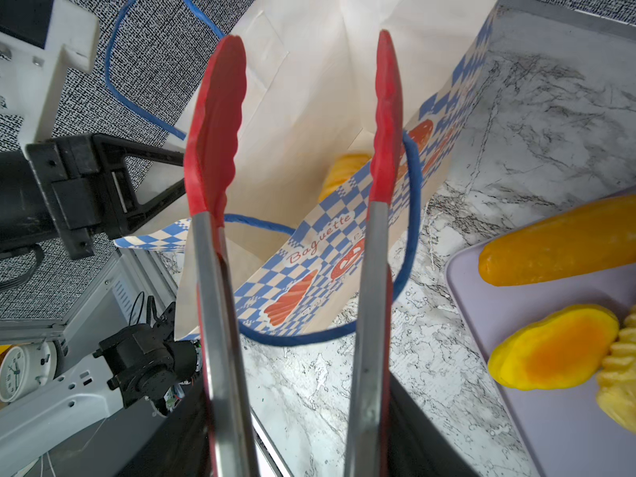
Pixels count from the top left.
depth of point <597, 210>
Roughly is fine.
12 inches
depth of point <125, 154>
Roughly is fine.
7 inches
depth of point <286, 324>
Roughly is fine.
11 inches
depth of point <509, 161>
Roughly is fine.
15 inches
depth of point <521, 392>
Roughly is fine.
13 inches
